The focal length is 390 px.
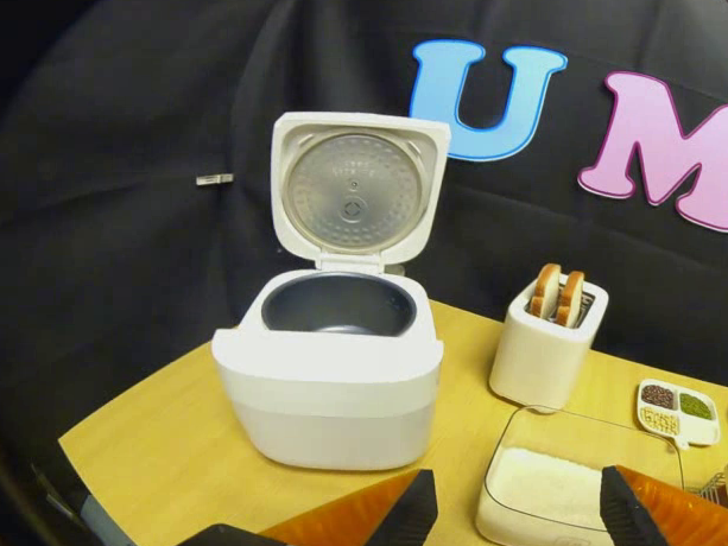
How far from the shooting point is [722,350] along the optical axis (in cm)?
51.5

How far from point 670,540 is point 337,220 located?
0.551 meters

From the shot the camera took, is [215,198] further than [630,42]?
Yes

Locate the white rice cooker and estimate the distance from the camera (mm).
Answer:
(328, 379), 314 mm

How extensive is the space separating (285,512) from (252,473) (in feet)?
0.243

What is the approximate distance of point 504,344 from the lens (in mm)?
498

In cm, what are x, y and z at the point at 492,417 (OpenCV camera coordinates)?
(17.1, 23.5, 48.3)

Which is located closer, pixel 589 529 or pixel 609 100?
pixel 589 529

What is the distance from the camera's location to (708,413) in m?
0.393

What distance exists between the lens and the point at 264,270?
1.073m

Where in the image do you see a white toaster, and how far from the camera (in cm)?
[542, 354], 44.5 cm

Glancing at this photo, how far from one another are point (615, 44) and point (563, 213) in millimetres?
428

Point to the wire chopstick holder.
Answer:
[725,483]

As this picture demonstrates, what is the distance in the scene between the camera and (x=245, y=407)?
0.344 metres

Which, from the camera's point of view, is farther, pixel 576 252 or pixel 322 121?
pixel 576 252

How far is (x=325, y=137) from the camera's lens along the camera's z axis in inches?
19.16

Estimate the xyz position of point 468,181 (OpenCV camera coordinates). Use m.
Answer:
(0.206, -0.221, 0.753)

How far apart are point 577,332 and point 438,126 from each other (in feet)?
1.182

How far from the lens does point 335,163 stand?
51.1 centimetres

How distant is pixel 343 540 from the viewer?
0.091m
